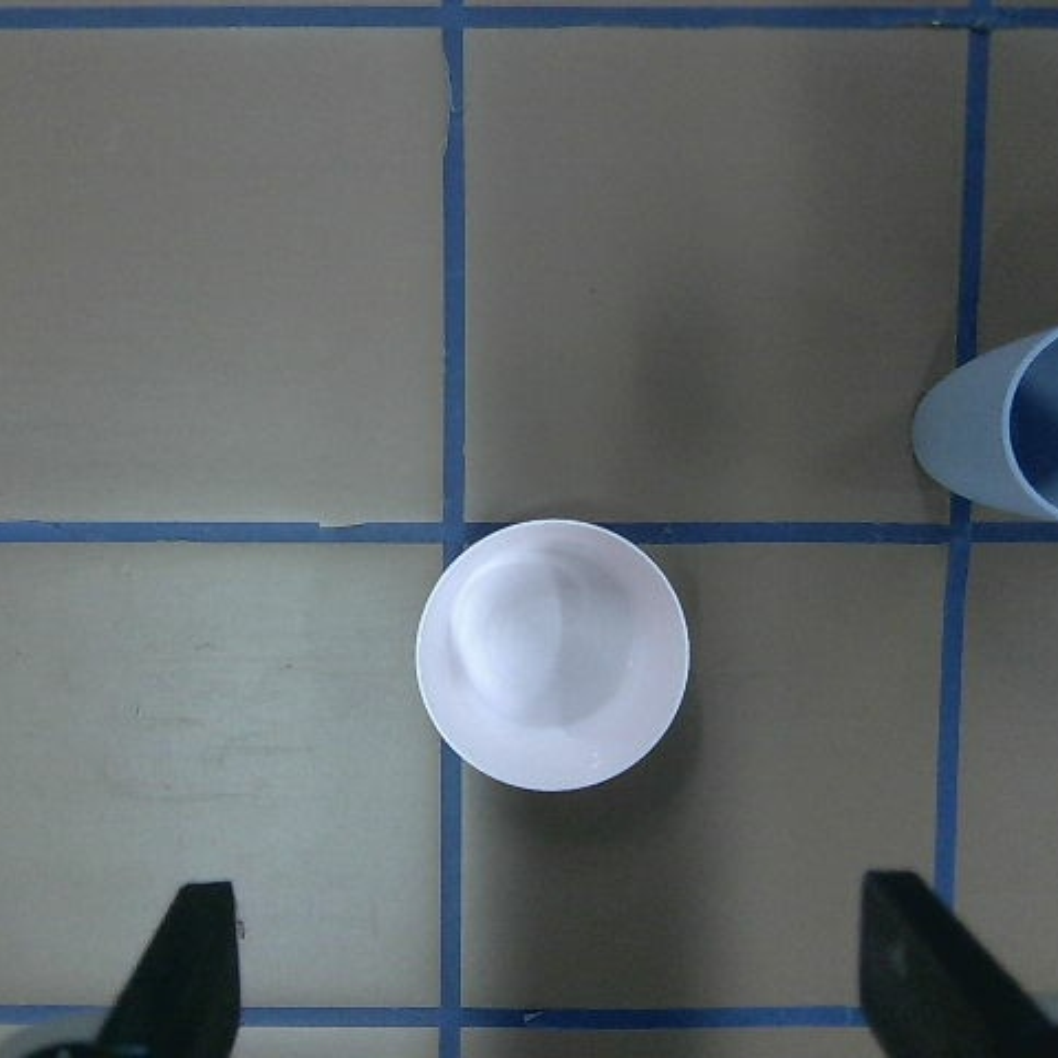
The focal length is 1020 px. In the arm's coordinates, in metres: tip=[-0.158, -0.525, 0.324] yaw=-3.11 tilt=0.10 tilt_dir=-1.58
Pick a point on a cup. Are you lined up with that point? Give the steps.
Cup: pixel (1041, 428)
Spot straight below the gripper: (492, 641)
Error right in the picture ≈ 0.251 m
Error up in the picture ≈ 0.096 m
Picture right, in the arm's axes = (cos(yaw), sin(yaw)) = (cos(-3.11), sin(-3.11)) = (-1.000, -0.032)
Picture up, in the arm's axes = (-sin(yaw), cos(yaw)) = (0.032, -1.000)
Move = error right × picture right + error up × picture up = 0.251 × (-1.000, -0.032) + 0.096 × (0.032, -1.000) = (-0.248, -0.104) m
New position = tip + move = (-0.158, -0.525) + (-0.248, -0.104) = (-0.406, -0.629) m
Length of the move = √((-0.248)² + (-0.104)²) = 0.269 m
Lined up (within 0.02 m)? 0.269 ≥ 0.02, so no
